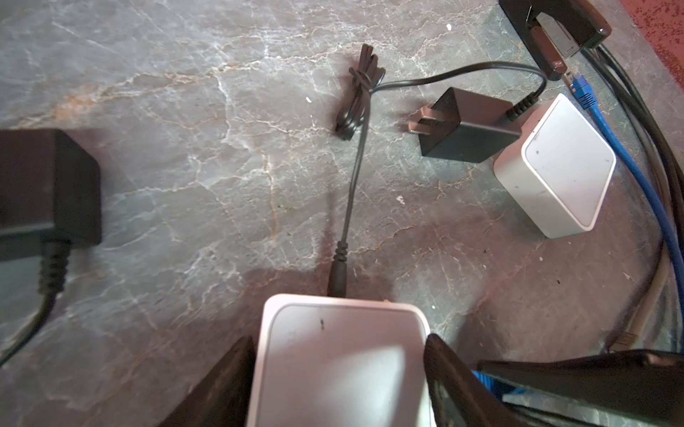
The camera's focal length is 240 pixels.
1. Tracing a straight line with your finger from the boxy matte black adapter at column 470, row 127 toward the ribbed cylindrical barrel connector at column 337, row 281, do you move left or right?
Left.
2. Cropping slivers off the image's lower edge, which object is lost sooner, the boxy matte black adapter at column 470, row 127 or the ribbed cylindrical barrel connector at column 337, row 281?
The ribbed cylindrical barrel connector.
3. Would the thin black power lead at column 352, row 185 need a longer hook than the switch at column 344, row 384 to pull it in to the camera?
Yes.
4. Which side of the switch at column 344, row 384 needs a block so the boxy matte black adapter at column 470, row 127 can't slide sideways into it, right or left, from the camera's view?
Right.
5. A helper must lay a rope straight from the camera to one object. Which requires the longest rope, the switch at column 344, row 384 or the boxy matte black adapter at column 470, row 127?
The boxy matte black adapter.
